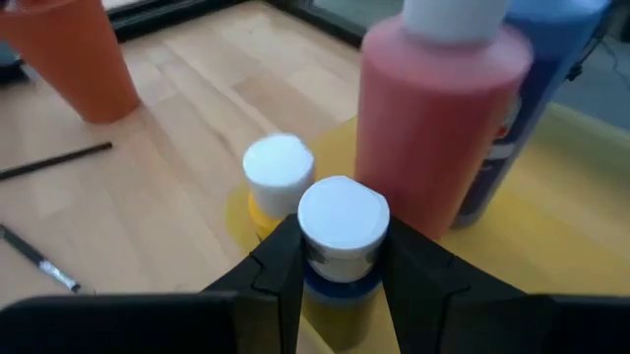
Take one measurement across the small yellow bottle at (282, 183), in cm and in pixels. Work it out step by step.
True size: about 2.3 cm
Edge pixels: (250, 189), (312, 178)
Apparent size = sqrt((312 - 250)^2 + (189 - 178)^2) = 63 px
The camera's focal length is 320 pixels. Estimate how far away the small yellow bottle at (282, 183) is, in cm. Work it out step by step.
Distance = focal length * true size / apparent size = 320 * 2.3 / 63 = 11.7 cm
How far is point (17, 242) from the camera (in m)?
0.216
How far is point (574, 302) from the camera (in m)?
0.035
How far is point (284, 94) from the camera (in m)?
0.319
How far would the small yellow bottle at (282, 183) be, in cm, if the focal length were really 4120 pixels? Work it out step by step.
Distance = focal length * true size / apparent size = 4120 * 2.3 / 63 = 150.4 cm
